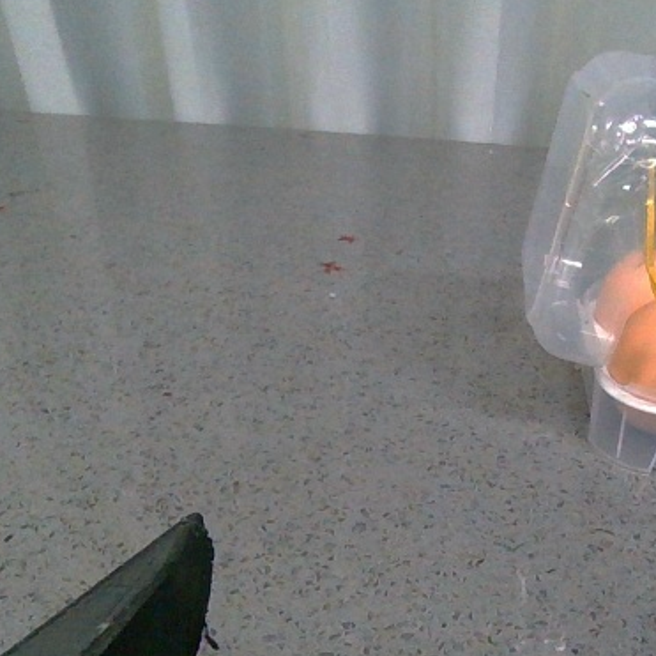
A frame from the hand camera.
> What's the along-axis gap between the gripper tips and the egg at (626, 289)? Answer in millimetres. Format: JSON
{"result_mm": 181}
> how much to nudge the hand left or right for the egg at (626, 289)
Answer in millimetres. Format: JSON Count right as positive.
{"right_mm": 66}
